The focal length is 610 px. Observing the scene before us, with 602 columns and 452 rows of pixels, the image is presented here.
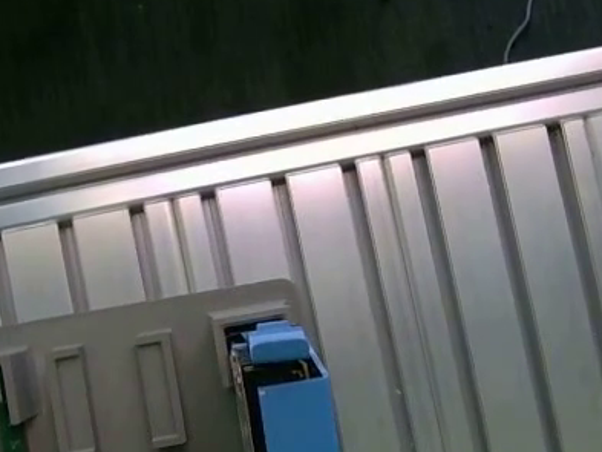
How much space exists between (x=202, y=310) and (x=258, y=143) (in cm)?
9.8

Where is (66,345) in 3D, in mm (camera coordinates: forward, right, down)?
(304, -123, 62)

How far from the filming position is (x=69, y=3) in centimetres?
116.8

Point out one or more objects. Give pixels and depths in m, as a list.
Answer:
- disk (293,417): 0.167 m

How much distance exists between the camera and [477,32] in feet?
4.158

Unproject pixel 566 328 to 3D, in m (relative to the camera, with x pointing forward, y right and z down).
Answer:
(0.347, 0.147, 0.058)

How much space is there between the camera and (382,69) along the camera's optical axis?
1.228 m

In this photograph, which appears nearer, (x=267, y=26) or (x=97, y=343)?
(x=97, y=343)

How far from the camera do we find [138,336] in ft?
1.001

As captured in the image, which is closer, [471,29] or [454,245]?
[454,245]

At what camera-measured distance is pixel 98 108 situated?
1146 millimetres

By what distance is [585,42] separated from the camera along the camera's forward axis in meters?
1.296

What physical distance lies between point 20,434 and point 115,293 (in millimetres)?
87

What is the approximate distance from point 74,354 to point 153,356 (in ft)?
0.133

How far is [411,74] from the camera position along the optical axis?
1.235 m

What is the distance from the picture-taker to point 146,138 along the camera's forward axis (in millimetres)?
332

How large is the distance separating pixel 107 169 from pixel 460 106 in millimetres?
202
